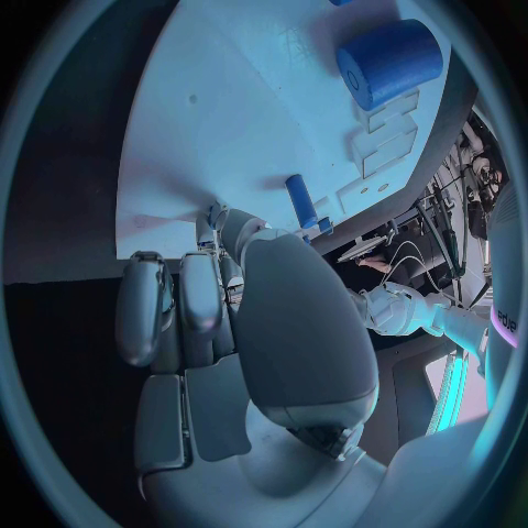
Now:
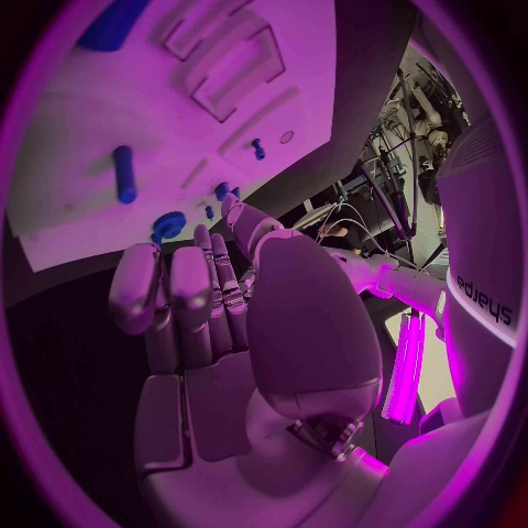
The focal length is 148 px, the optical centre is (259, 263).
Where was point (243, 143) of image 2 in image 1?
[357, 190]
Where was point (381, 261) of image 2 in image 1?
[436, 300]
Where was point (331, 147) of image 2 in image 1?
[402, 193]
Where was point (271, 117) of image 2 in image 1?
[381, 174]
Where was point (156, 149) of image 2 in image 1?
[305, 181]
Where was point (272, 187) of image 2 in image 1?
[349, 222]
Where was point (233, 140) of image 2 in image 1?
[351, 186]
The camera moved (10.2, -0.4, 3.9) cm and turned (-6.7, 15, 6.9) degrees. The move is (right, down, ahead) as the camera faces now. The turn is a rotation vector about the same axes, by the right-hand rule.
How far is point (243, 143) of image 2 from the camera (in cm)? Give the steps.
Match in image 1: (357, 190)
Lens distortion: too large to triangulate
Depth ≈ 16.0 cm
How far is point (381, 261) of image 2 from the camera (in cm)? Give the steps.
Match in image 1: (436, 300)
Lens distortion: too large to triangulate
Depth ≈ 37.1 cm
